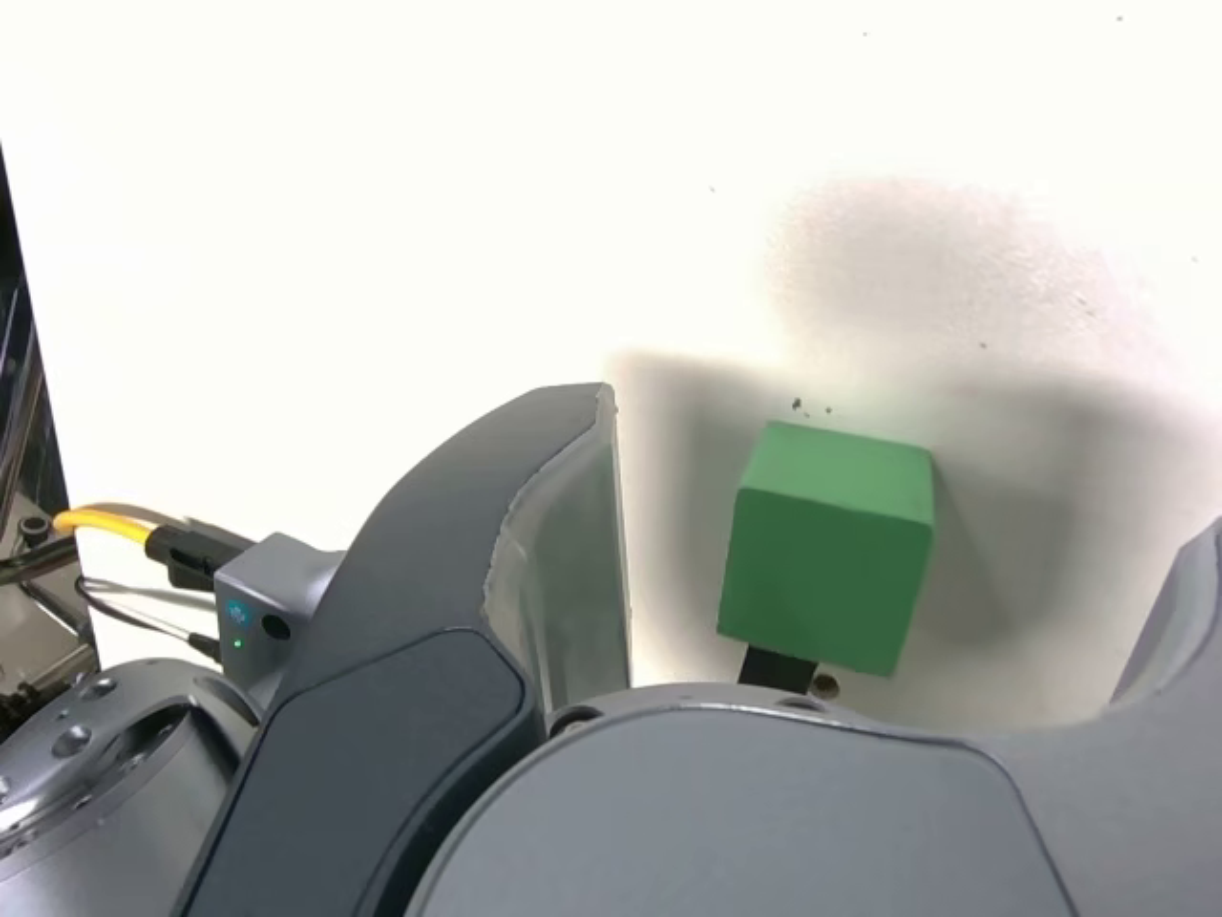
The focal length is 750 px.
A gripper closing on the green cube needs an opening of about 39 mm.
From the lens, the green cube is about 151 mm away.
